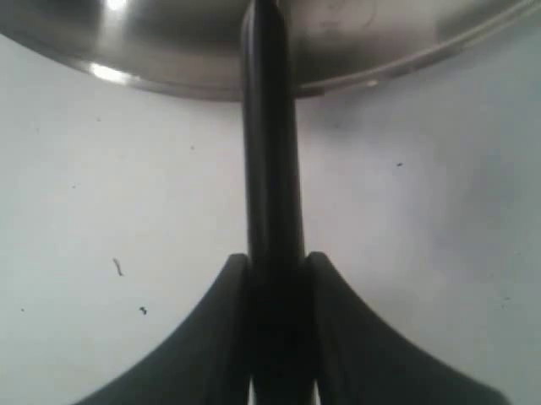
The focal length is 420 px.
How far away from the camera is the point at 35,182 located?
14.8cm

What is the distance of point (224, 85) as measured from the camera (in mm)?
128

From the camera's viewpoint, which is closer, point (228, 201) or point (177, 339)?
point (177, 339)

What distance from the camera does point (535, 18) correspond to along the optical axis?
11.7 centimetres

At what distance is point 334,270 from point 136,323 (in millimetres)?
88

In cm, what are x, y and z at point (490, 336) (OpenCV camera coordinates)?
(7.6, 5.2, 14.4)

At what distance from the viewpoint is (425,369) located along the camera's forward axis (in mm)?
66

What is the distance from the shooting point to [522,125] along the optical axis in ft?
0.41

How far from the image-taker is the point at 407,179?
0.437ft

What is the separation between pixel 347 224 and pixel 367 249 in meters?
0.01

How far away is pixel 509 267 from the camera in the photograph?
13.7cm

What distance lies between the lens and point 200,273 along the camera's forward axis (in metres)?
0.15

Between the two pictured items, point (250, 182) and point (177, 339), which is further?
point (250, 182)

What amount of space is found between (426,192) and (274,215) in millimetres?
60

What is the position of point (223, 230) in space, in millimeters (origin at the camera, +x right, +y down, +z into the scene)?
(-16, 16, 145)

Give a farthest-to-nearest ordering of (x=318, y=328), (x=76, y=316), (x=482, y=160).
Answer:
1. (x=76, y=316)
2. (x=482, y=160)
3. (x=318, y=328)

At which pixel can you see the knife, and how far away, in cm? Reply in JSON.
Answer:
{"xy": [270, 152], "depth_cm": 10.0}

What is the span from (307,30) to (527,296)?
0.367 ft
